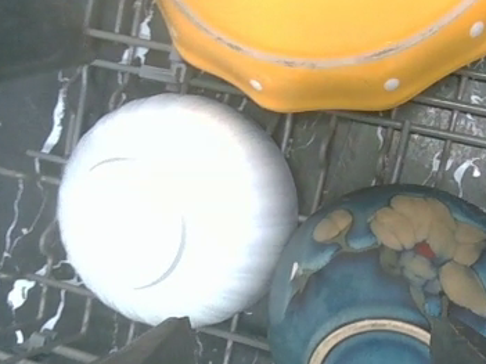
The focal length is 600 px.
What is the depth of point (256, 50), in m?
0.246
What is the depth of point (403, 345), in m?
0.219
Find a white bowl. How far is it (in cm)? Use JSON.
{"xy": [176, 212], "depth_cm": 24.6}
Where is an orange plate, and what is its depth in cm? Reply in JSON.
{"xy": [331, 10], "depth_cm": 24.3}
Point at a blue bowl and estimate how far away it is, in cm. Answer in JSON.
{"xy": [400, 259], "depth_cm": 22.4}
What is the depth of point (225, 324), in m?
0.332
